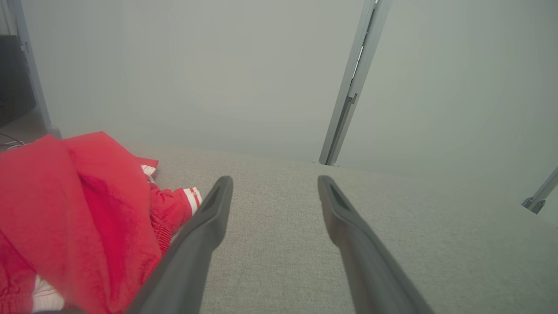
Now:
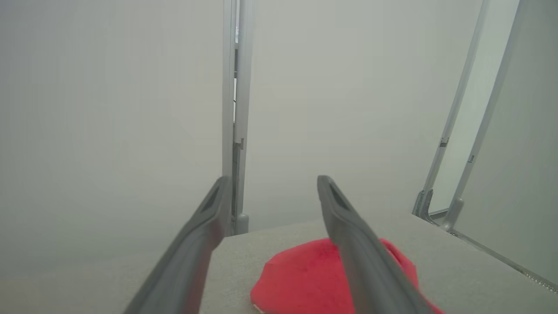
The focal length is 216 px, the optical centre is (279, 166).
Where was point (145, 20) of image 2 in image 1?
out of view
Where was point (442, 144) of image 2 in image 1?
out of view
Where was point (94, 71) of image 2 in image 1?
[259, 19]
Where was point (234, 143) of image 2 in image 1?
[348, 96]
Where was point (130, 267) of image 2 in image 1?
[273, 159]
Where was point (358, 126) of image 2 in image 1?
[477, 105]
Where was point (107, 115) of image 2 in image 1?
[260, 56]
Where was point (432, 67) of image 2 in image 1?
out of view
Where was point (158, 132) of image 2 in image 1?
[291, 76]
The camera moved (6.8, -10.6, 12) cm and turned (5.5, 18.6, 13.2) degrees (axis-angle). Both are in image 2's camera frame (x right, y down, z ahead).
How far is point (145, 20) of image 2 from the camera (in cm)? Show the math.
Match in image 1: out of view, so can't triangulate
Depth ~ 46.5 cm
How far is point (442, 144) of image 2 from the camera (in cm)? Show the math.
Match in image 1: out of view, so can't triangulate
Depth ~ 98.8 cm
